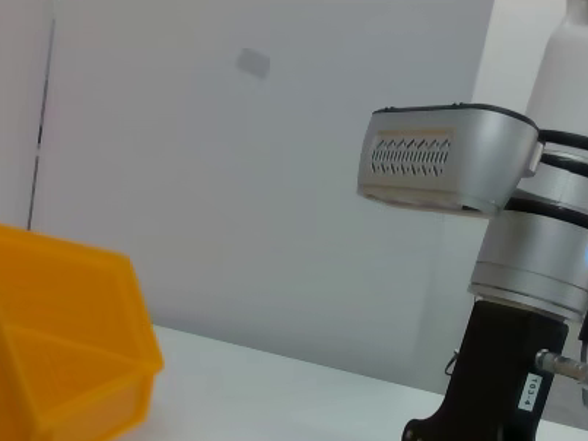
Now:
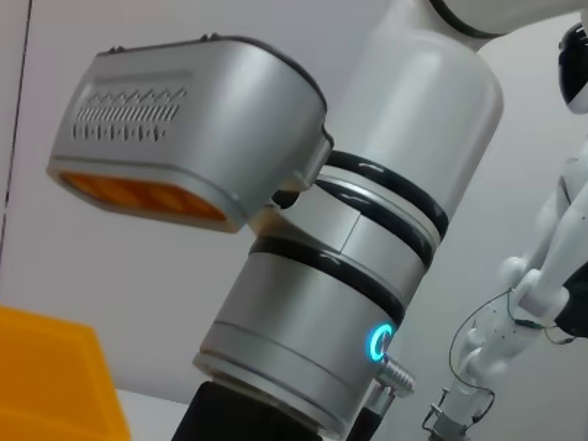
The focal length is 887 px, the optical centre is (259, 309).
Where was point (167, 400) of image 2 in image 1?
[195, 335]
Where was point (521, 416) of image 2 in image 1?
hidden
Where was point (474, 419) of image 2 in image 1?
hidden
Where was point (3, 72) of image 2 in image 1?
[37, 2]
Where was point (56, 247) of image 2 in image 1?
[87, 181]
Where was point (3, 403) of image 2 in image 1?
[41, 328]
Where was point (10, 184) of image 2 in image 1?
[43, 117]
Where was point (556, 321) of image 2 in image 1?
hidden
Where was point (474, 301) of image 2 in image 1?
hidden
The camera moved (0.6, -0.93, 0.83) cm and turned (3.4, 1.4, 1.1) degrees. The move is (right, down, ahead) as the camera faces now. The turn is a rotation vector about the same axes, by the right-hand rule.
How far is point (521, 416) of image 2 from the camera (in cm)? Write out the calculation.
In image 1: hidden, so can't triangulate
Depth by eye ≈ 236.0 cm
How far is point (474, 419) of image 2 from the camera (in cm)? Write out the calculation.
In image 1: hidden, so can't triangulate
Depth by eye ≈ 198.4 cm
